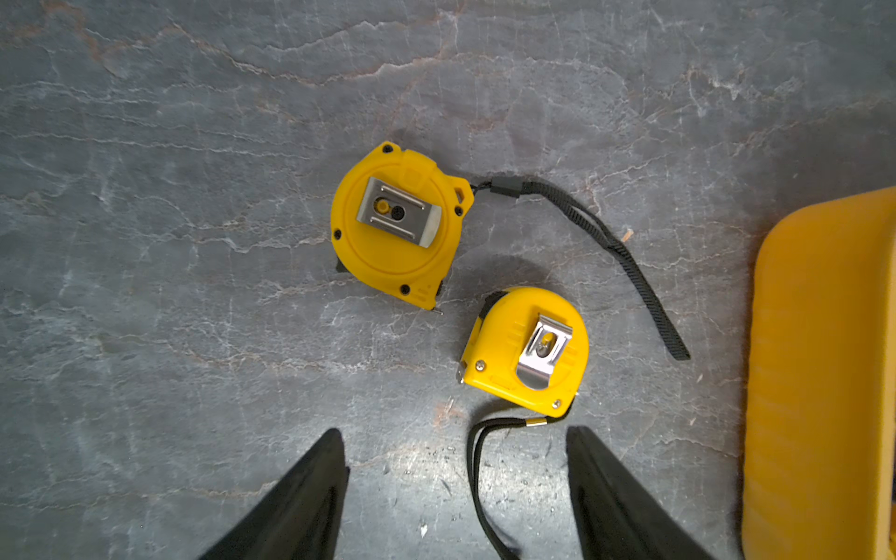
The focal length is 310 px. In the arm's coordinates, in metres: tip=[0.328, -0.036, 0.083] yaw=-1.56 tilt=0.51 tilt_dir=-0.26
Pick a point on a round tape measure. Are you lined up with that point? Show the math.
Round tape measure: pixel (397, 223)
Going straight down, the gripper lands at: (432, 376)
Offset right in the picture ≈ -0.018 m
Offset up in the picture ≈ 0.071 m
Picture right, in the arm's axes = (cos(yaw), sin(yaw)) = (cos(-1.56), sin(-1.56)) = (0.011, -1.000)
Picture up, in the arm's axes = (-sin(yaw), cos(yaw)) = (1.000, 0.011)
Move = offset right × picture right + offset up × picture up = -0.018 × (0.011, -1.000) + 0.071 × (1.000, 0.011) = (0.071, 0.019) m
Target = tip + move = (0.328, -0.036) + (0.071, 0.019) = (0.399, -0.017) m
Distance to move = √(0.071² + 0.019²) = 0.073 m
Lined up (within 0.02 m)? 0.073 ≥ 0.02, so no
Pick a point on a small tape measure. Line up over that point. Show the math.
Small tape measure: pixel (524, 351)
Going straight down, the gripper lands at: (432, 376)
Offset right in the picture ≈ 0.041 m
Offset up in the picture ≈ 0.016 m
Picture right, in the arm's axes = (cos(yaw), sin(yaw)) = (cos(-1.56), sin(-1.56)) = (0.011, -1.000)
Picture up, in the arm's axes = (-sin(yaw), cos(yaw)) = (1.000, 0.011)
Move = offset right × picture right + offset up × picture up = 0.041 × (0.011, -1.000) + 0.016 × (1.000, 0.011) = (0.016, -0.041) m
Target = tip + move = (0.328, -0.036) + (0.016, -0.041) = (0.344, -0.077) m
Distance to move = √(0.016² + (-0.041)²) = 0.044 m
Lined up to begin with (within 0.02 m)? 0.044 ≥ 0.02, so no
